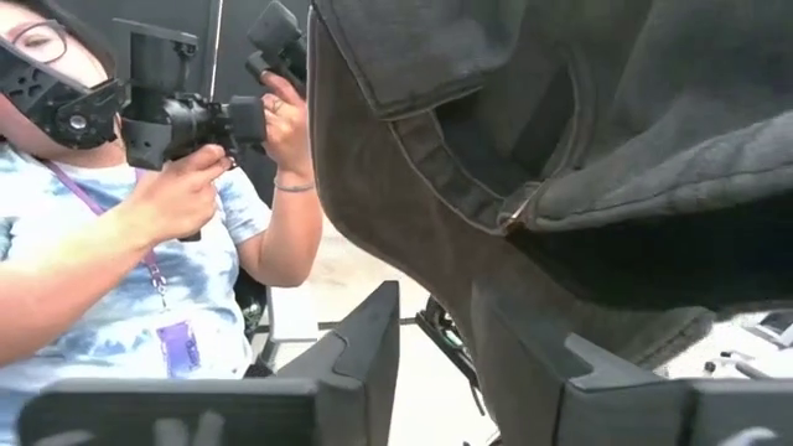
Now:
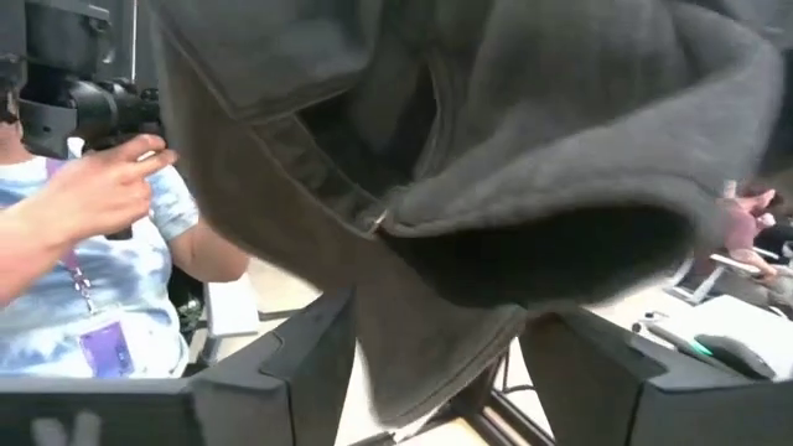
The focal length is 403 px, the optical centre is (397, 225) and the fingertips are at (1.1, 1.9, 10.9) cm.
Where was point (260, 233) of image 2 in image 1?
[378, 232]
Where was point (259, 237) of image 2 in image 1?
[376, 235]
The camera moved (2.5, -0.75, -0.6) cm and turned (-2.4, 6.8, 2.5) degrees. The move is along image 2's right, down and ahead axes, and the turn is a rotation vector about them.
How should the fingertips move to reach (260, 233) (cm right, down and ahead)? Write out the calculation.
Match in image 1: (378, 232)
Lens distortion: small
Without the rotation = (378, 232) rotated by (2.4, -6.8, -2.5) degrees = (330, 217)
Shift in x = 330 - 260 = 70 px
Pixels from centre = 330 - 397 = -67 px
Depth = (focal length * move right - pixels from centre * move ahead) / shift = (403 * 2.5 - (-67) * (-0.6)) / 70 = (1007.5 - 40.2) / 70 = 967.3 / 70 = 13.8 cm
Right of the camera = (x - centre x) * depth / focal length = (260 - 397) * 13.8 / 403 = -4.7 cm
Down from the camera = (y - centre y) * depth / focal length = (233 - 225) * 13.8 / 403 = 0.3 cm
Offset = (right, down, depth) - fingertips = (-4.7, 0.3, 13.8) - (1.1, 1.9, 10.9) = (-5.8, -1.6, 2.9) cm
Would closing now pinch that exact spot? no
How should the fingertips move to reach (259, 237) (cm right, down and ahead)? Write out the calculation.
Match in image 1: (376, 235)
Lens distortion: small
Without the rotation = (376, 235) rotated by (2.4, -6.8, -2.5) degrees = (328, 220)
Shift in x = 328 - 259 = 69 px
Pixels from centre = 328 - 397 = -69 px
Depth = (focal length * move right - pixels from centre * move ahead) / shift = (403 * 2.5 - (-69) * (-0.6)) / 69 = (1007.5 - 41.4) / 69 = 966.1 / 69 = 14.0 cm
Right of the camera = (x - centre x) * depth / focal length = (259 - 397) * 14.0 / 403 = -4.8 cm
Down from the camera = (y - centre y) * depth / focal length = (237 - 225) * 14.0 / 403 = 0.4 cm
Offset = (right, down, depth) - fingertips = (-4.8, 0.4, 14.0) - (1.1, 1.9, 10.9) = (-5.9, -1.5, 3.1) cm
Would closing now pinch that exact spot? no
